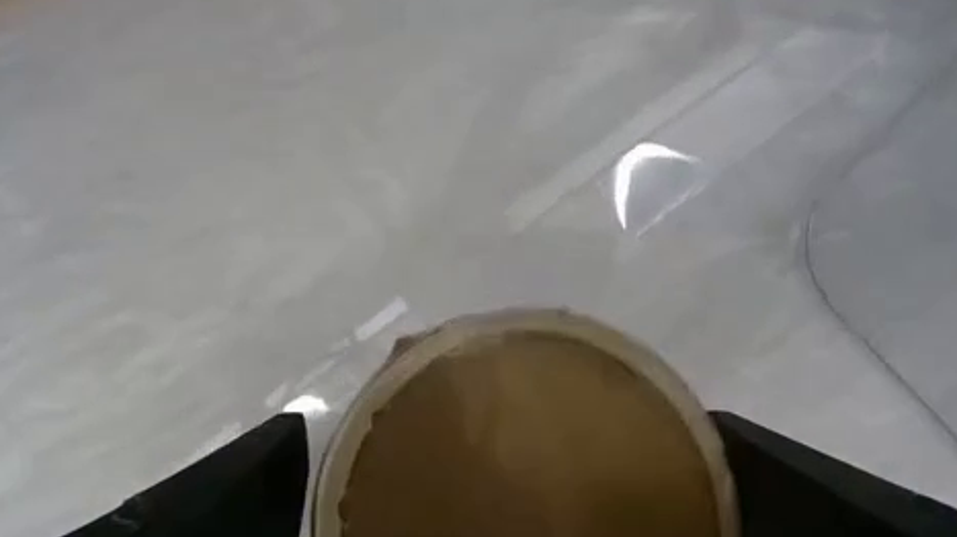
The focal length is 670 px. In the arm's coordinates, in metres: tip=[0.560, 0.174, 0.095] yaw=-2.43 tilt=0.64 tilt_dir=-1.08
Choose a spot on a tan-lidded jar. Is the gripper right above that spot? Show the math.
Tan-lidded jar: at (519, 507)
Going straight down, the gripper lands at: (523, 449)
Error right in the image ≈ -0.006 m
Error up in the image ≈ -0.009 m
Image right, in the arm's axes = (cos(yaw), sin(yaw)) = (cos(-2.43), sin(-2.43)) = (-0.757, -0.653)
Image up, in the arm's axes = (-sin(yaw), cos(yaw)) = (0.653, -0.757)
Move = error right × image right + error up × image up = -0.006 × (-0.757, -0.653) + (-0.009) × (0.653, -0.757) = (-0.001, 0.011) m
Target = tip + move = (0.560, 0.174) + (-0.001, 0.011) = (0.559, 0.185) m
Distance to move = √((-0.001)² + 0.011²) = 0.011 m
Lined up (within 0.02 m)? 0.011 < 0.02, so yes
